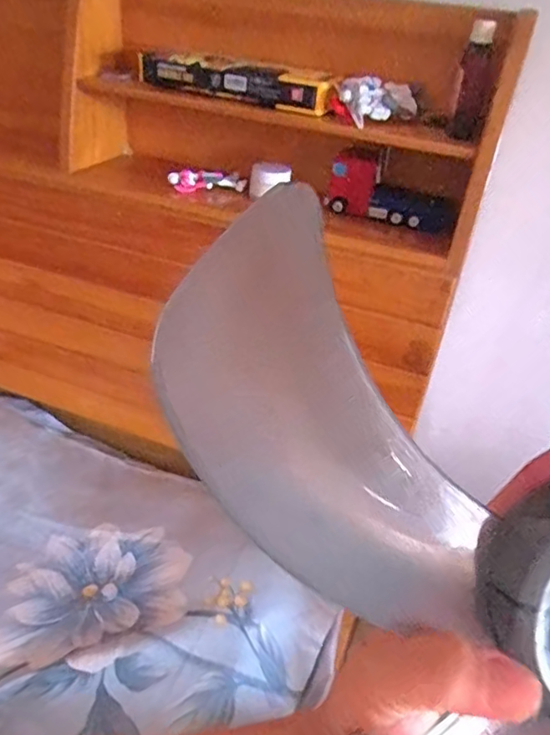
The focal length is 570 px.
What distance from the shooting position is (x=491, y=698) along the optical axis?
16.7cm

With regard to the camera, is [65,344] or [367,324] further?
[65,344]

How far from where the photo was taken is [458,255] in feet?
2.072

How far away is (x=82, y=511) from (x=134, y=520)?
7.1 cm

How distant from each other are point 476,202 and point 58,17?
0.761 m

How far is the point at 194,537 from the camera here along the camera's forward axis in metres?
0.730

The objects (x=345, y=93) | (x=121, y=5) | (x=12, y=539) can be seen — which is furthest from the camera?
(x=121, y=5)

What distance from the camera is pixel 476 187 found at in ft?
2.001

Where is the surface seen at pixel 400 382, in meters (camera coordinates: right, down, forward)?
(0.151, 0.018, 0.685)

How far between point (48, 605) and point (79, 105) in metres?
0.628

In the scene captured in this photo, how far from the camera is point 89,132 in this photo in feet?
2.635

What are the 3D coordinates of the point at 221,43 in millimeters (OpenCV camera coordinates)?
(-80, -477, 845)

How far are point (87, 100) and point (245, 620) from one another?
0.691m

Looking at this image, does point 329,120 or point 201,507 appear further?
point 201,507

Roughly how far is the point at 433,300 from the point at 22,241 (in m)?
0.566

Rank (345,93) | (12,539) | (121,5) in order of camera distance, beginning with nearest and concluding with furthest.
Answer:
(345,93) < (12,539) < (121,5)

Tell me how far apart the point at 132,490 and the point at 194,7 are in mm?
685

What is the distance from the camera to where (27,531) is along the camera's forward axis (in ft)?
2.368

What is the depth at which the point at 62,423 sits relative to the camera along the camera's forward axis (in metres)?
0.949

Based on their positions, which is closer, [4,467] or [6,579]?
[6,579]

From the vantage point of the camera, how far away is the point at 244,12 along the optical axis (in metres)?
0.795

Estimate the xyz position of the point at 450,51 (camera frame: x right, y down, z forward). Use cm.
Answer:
(21.5, -38.8, 70.4)

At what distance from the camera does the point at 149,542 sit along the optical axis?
2.369 feet
